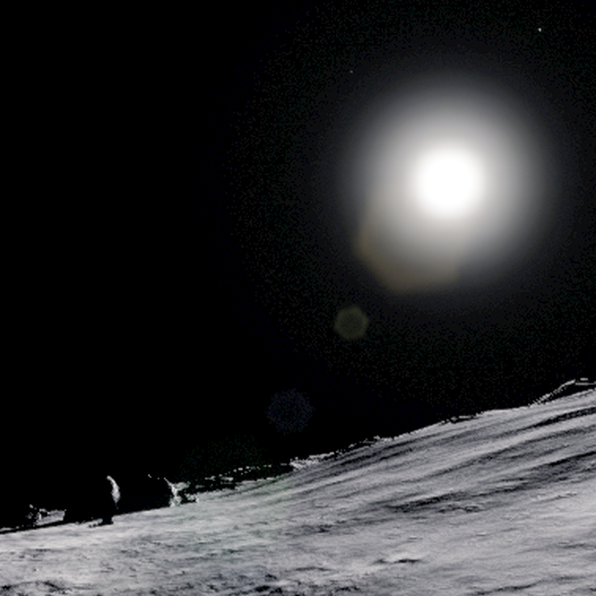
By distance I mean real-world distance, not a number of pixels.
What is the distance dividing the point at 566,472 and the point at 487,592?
56.9ft

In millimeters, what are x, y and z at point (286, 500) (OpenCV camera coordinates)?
(-1289, 24352, 56719)

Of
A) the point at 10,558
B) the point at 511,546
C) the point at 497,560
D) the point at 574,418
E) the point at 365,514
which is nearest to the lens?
the point at 497,560

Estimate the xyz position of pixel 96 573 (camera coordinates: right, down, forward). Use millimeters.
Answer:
(-12508, 17474, 30179)

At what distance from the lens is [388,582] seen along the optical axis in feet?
48.0

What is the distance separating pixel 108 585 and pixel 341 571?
15776mm

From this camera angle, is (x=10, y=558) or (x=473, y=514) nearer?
(x=473, y=514)

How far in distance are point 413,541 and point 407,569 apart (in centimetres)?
425

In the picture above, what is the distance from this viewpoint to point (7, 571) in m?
33.7

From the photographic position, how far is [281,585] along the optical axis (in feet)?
59.2

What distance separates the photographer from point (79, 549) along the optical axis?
4121 cm

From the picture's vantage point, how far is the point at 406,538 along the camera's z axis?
799 inches

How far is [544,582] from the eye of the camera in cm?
1070

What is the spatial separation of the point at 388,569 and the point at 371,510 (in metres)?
14.5

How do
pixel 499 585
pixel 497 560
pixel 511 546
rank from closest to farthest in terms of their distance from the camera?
pixel 499 585, pixel 497 560, pixel 511 546

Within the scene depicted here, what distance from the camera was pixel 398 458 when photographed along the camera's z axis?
2946 inches

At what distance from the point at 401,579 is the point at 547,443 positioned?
28.6 metres

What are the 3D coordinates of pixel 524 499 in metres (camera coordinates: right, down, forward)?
(10.58, 9.54, 21.88)

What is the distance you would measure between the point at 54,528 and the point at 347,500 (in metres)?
52.3

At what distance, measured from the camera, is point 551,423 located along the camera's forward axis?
2280 inches

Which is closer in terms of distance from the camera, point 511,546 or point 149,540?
point 511,546

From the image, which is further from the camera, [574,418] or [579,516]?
[574,418]

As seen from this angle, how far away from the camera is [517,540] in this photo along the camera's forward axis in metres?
15.2
